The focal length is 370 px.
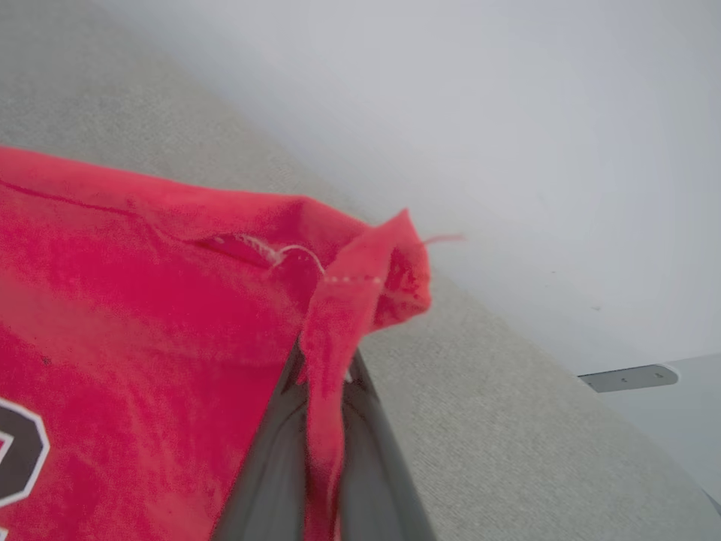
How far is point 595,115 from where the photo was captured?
0.31 metres

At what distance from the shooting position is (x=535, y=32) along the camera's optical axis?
0.28m

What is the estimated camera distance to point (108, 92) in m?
0.29

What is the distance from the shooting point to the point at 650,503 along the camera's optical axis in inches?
12.80

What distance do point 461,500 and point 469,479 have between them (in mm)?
15

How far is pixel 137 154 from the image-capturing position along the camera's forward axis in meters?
0.27

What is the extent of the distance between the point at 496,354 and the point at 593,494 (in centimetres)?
12.7

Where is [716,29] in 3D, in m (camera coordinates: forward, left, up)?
(0.235, -0.216, 0.146)

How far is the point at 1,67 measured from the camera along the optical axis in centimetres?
27.1

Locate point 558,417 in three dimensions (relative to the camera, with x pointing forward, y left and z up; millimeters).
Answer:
(318, -159, -119)

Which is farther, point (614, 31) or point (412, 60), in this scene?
point (412, 60)

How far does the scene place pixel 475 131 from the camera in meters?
0.36

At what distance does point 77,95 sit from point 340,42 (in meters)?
0.24

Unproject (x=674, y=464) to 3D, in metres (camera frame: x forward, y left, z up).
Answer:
(0.353, -0.280, -0.174)

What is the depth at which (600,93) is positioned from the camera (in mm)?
292

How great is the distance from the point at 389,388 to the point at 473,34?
0.28m

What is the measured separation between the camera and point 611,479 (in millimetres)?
316

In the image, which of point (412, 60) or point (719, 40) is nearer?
point (719, 40)

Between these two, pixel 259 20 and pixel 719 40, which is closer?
pixel 719 40

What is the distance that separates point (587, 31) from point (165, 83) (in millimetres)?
337

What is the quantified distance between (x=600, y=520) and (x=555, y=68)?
344 mm
